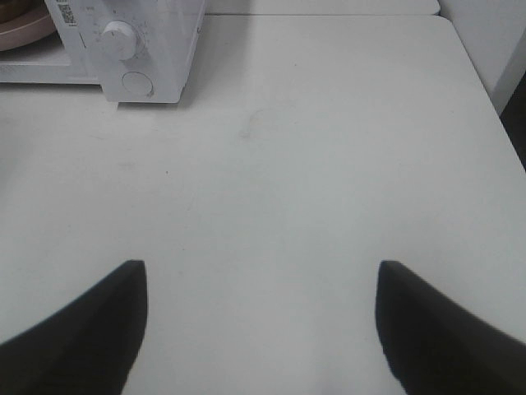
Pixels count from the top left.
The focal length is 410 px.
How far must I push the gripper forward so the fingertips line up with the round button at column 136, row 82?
40.5 cm
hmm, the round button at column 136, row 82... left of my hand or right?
left
